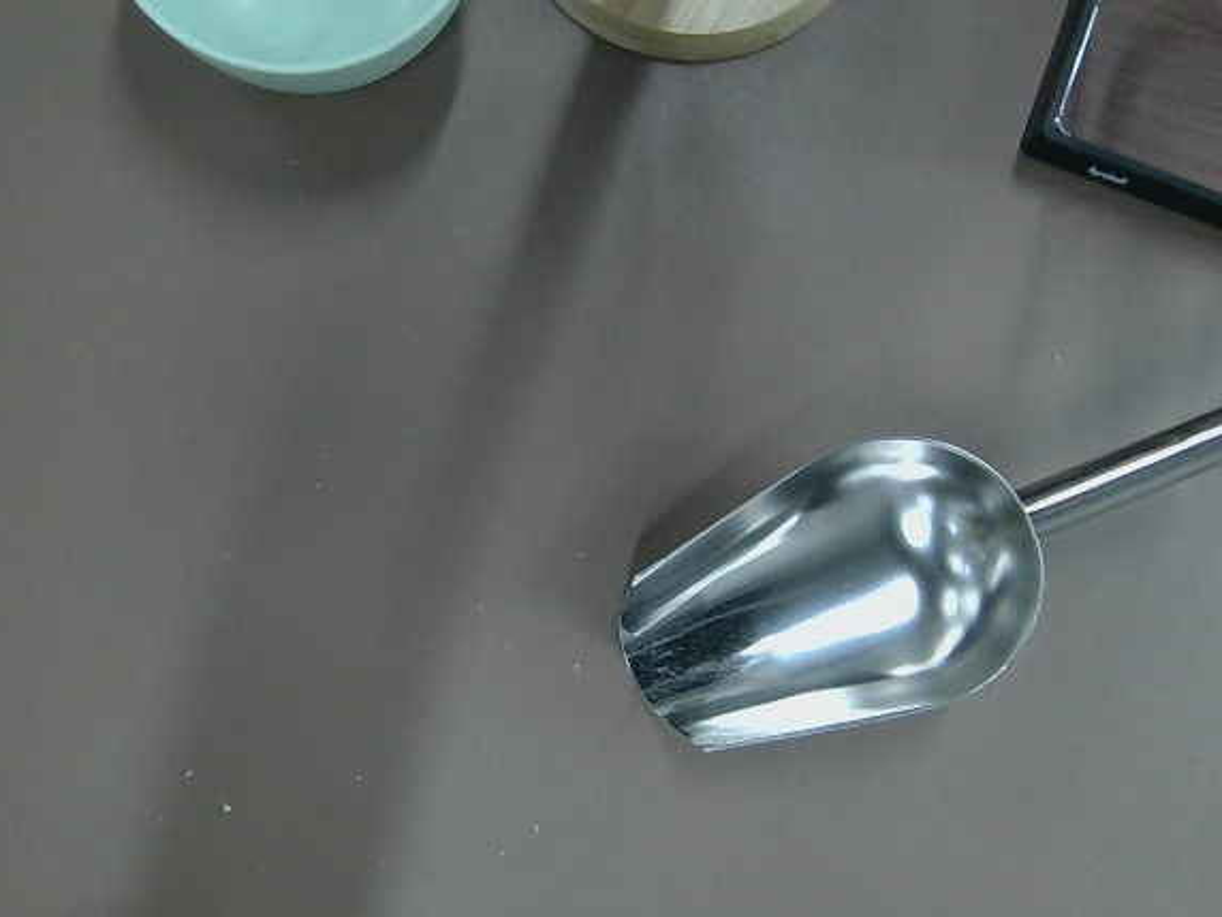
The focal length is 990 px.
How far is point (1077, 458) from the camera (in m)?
0.388
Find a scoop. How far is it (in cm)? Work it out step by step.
Position in the image: (864, 593)
Opposite edges: (903, 438), (955, 698)
Apparent size = sqrt((955 - 903)**2 + (698 - 438)**2) = 265 px
Physical size ~ 9.6 cm
Depth = focal length * physical size / apparent size = 990 * 9.6 / 265 = 35.9 cm
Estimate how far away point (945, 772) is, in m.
0.383
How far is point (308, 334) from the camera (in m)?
0.383
